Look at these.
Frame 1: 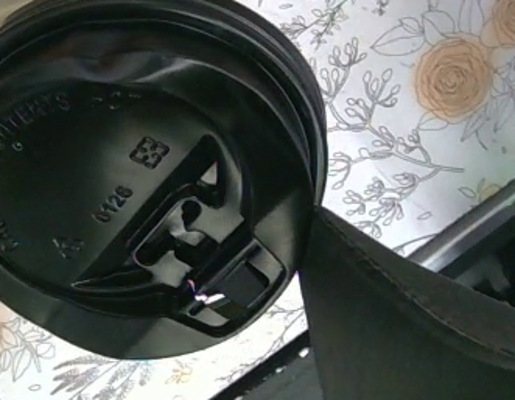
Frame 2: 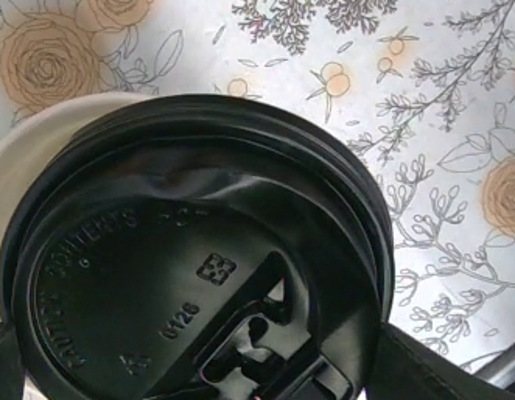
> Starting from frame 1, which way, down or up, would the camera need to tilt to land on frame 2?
Up
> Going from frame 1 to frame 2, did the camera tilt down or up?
Up
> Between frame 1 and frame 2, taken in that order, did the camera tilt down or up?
Up
